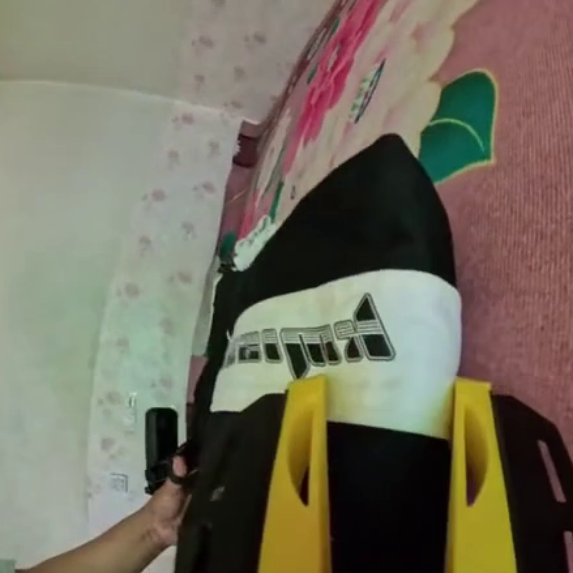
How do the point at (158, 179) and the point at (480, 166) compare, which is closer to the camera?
point at (480, 166)
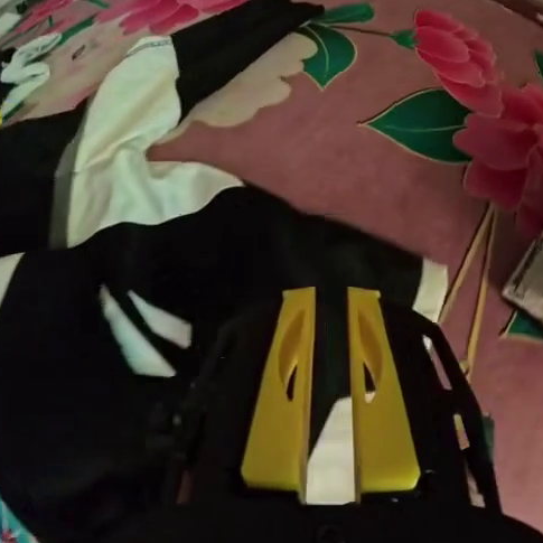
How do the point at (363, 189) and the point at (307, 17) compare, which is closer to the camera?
point at (363, 189)
